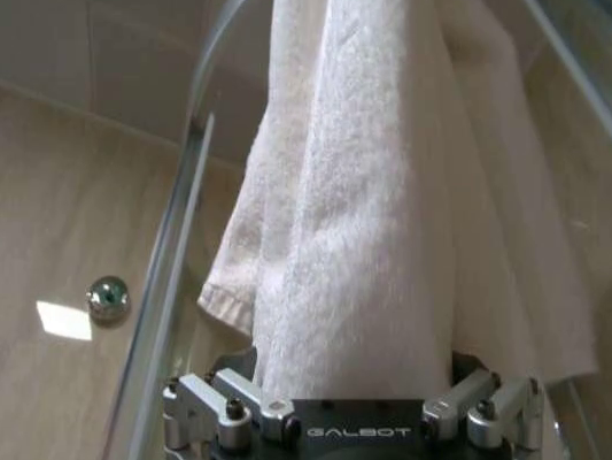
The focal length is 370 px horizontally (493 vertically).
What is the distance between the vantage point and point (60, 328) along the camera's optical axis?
0.89 m

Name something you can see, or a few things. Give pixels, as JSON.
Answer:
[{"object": "towel", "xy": [370, 183]}]

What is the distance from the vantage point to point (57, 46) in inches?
42.19

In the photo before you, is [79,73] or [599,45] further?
[79,73]

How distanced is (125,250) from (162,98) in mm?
367

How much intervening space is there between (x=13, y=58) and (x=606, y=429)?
160.8 cm

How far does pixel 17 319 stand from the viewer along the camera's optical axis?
86.6cm

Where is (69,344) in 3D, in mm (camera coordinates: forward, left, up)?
(875, 536, -195)

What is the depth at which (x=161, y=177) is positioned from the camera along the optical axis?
1.19m

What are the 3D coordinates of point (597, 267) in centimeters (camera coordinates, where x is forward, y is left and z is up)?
(76.5, -63.1, -6.0)

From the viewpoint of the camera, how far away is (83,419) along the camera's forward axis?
0.81 m

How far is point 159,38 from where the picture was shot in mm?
1052

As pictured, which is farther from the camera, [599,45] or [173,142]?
[173,142]

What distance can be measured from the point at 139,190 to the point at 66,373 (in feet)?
1.44

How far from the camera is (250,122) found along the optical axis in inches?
46.85

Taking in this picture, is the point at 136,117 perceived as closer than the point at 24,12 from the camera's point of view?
No

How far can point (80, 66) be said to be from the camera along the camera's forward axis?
43.43 inches

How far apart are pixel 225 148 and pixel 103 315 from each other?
537 millimetres
